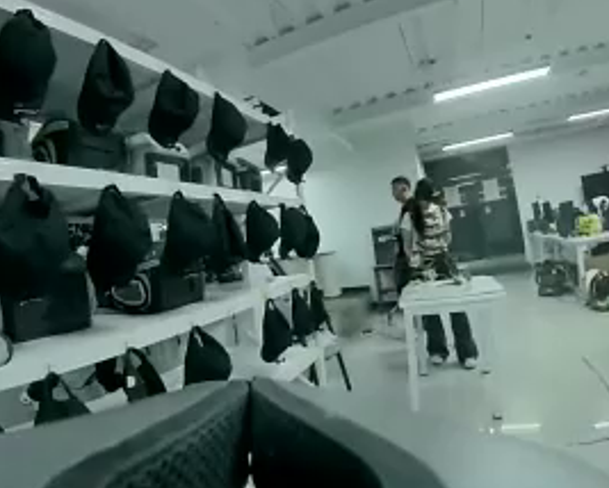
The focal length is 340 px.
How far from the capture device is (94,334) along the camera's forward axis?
77.4cm

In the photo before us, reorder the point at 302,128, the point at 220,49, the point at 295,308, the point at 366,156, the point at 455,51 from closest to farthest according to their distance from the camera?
the point at 295,308, the point at 220,49, the point at 455,51, the point at 302,128, the point at 366,156

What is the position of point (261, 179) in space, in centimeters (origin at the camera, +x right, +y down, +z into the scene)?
(-23.4, -35.6, 183.8)

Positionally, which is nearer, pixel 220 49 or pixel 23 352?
pixel 23 352

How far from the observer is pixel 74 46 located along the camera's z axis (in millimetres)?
718

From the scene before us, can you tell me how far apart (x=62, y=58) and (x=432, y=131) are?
4772mm

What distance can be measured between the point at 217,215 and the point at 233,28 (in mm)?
1930

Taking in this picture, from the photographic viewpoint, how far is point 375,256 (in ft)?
16.343

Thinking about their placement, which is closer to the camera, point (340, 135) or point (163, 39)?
point (163, 39)

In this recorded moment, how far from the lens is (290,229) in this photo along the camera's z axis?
1594 millimetres

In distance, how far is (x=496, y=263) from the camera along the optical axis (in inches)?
187.26

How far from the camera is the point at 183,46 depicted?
2.358 metres

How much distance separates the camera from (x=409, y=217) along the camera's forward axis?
298.9 centimetres

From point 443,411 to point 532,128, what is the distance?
4092mm

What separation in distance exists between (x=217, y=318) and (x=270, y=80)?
9.181 ft

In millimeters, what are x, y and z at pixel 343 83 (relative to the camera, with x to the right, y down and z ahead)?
(460, -1751, 3542)

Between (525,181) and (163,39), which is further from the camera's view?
(525,181)

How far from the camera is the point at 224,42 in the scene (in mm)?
2440

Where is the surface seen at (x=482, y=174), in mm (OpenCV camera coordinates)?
(2517, -934, 4594)

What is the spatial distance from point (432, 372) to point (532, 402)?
882 millimetres

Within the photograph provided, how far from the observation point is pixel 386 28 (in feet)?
8.423

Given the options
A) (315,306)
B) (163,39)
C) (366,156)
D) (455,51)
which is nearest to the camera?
(315,306)

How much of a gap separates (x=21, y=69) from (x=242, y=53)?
245.8 centimetres
